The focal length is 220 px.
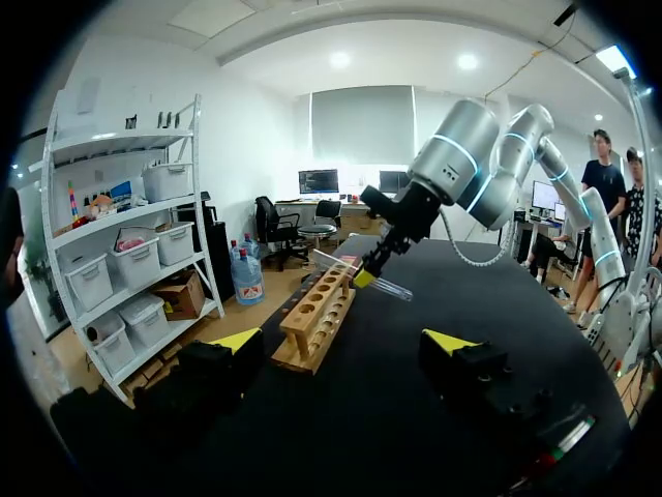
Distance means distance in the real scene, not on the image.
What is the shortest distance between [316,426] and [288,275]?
227.5 centimetres

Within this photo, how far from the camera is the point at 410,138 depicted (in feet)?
7.769

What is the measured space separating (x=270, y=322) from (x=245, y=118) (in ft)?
8.350

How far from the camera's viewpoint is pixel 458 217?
252.6 cm

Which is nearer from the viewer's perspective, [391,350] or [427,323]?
[391,350]

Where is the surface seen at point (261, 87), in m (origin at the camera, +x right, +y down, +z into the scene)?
(-1.022, -2.116, 2.059)

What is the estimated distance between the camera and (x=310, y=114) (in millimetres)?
2714

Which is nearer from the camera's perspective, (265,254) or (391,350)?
(391,350)

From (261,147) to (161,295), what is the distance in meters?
2.072

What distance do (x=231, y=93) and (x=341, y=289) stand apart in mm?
2507

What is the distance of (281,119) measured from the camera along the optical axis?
8.540 ft

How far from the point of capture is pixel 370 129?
2.504 m

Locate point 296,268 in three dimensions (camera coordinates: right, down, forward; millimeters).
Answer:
(-539, 191, 2591)

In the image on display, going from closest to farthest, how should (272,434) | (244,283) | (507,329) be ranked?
(272,434) < (507,329) < (244,283)

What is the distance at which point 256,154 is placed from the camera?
2327 mm

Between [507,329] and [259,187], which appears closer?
[507,329]

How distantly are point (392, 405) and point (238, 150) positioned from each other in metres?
2.565

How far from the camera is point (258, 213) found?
2.349 metres

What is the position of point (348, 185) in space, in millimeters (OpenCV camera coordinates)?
(96, -916, 2888)

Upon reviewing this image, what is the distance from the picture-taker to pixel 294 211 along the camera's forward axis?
299.5cm

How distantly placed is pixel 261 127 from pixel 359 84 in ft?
4.591

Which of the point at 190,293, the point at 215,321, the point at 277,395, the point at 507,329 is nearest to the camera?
the point at 277,395

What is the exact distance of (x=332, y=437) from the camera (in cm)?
17.2
